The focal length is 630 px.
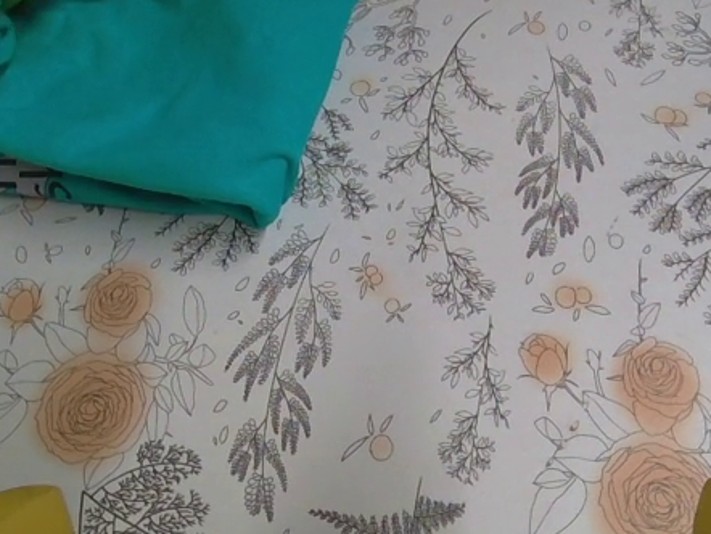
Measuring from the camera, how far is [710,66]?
27.6cm

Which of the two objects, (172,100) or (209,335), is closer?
(209,335)

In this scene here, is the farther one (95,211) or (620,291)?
(95,211)

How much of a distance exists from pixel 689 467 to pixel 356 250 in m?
0.137

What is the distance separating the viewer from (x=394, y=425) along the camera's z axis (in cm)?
21.1

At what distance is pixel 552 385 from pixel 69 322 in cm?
17.9

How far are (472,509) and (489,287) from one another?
0.261 ft

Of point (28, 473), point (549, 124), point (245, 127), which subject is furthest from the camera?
point (549, 124)

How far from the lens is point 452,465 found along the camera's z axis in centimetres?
20.3

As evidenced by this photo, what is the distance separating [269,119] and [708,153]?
18.0 centimetres

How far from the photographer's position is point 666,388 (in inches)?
8.28

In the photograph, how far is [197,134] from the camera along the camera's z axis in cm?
24.3

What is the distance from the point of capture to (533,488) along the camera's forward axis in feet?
0.650

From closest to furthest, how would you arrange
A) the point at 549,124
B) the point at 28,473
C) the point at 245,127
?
the point at 28,473, the point at 245,127, the point at 549,124

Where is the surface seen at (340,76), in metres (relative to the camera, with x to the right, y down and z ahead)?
(-0.007, -0.087, 0.287)

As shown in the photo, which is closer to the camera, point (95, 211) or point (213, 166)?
point (213, 166)

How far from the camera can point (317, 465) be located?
206 millimetres

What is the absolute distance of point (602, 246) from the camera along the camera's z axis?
0.238 m

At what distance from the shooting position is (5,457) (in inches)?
8.46

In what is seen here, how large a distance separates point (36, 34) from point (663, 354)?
270 millimetres

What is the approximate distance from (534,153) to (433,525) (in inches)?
6.00

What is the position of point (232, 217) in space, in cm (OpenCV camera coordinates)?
(-4.9, -2.0, 25.3)

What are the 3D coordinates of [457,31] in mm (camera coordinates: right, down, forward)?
(48, -111, 296)
